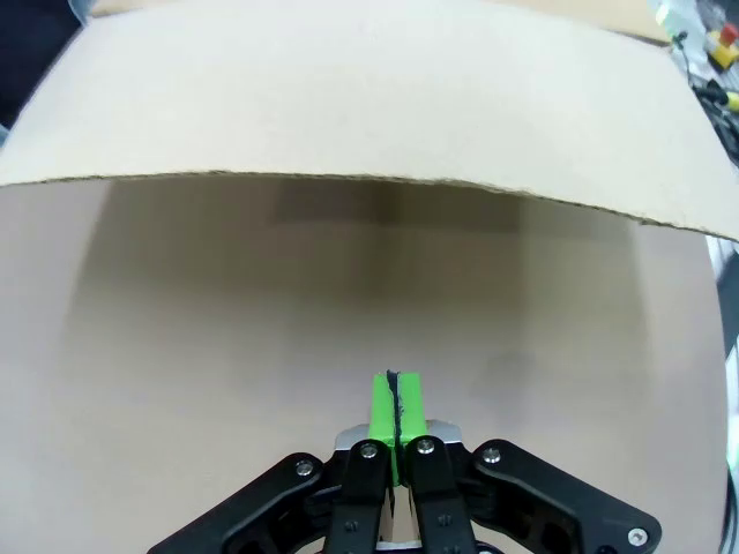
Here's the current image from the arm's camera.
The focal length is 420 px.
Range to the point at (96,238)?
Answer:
Approximately 24.0 cm.
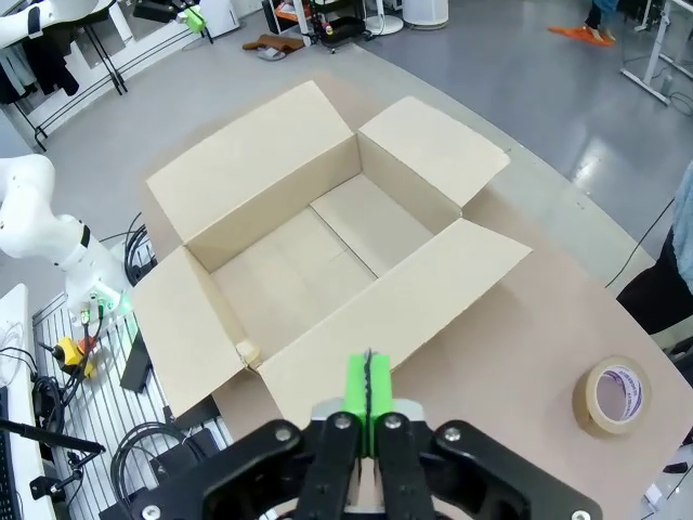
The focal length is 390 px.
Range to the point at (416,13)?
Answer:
Approximately 261.2 cm.
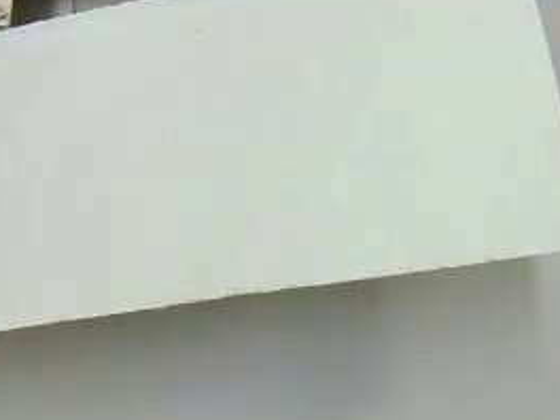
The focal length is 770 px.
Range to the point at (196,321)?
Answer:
Approximately 38.7 cm.
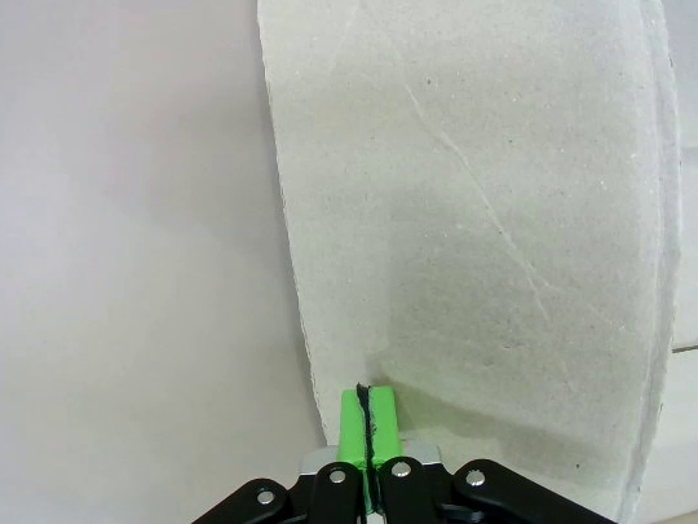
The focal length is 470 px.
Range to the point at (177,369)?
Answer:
Approximately 21.7 cm.
